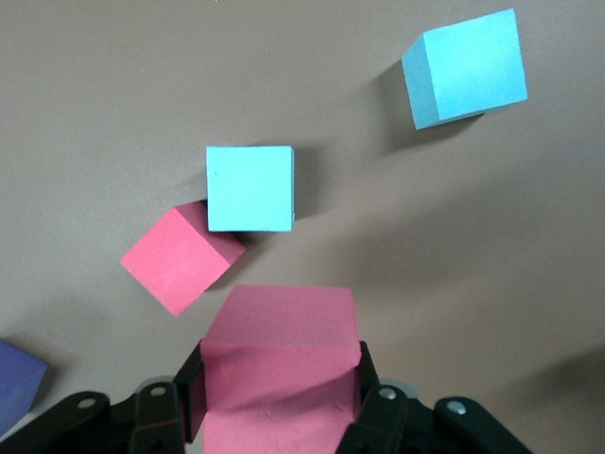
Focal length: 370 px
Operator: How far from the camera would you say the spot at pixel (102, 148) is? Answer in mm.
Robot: About 313 mm.
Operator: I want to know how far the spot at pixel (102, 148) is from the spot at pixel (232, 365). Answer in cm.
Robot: About 26.1 cm.
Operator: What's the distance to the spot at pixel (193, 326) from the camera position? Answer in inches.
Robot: About 13.3 in.
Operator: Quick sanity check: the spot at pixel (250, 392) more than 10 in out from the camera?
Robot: No.
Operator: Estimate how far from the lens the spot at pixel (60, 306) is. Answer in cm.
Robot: About 33.7 cm.
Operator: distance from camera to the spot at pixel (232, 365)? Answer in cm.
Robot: About 13.5 cm.
